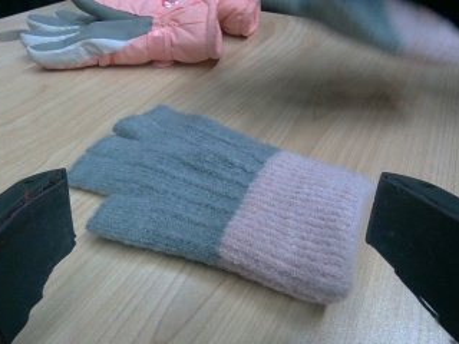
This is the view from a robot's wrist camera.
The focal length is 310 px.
**What is the maximum extent of the glove at x=218, y=201 in meters?**
I'd put the glove at x=218, y=201 at 0.155 metres.

